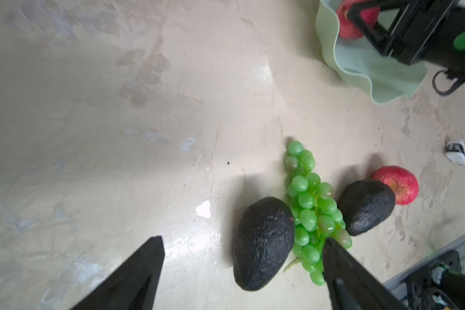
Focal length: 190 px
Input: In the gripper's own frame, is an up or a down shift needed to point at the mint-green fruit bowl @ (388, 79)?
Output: up
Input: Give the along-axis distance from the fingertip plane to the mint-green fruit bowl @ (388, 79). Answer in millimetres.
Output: 242 millimetres
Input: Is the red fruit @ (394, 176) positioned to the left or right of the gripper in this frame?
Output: right
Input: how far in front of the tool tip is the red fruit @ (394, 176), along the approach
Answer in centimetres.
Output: 16.8 centimetres
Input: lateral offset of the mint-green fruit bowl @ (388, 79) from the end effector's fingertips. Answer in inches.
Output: 9.4 inches to the right
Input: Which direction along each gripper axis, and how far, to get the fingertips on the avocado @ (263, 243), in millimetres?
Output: 22 millimetres to the right, 73 millimetres down and 56 millimetres forward
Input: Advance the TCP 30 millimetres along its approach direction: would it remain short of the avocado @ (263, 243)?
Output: yes
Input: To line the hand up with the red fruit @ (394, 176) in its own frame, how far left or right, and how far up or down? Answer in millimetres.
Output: 236 millimetres to the right and 83 millimetres down
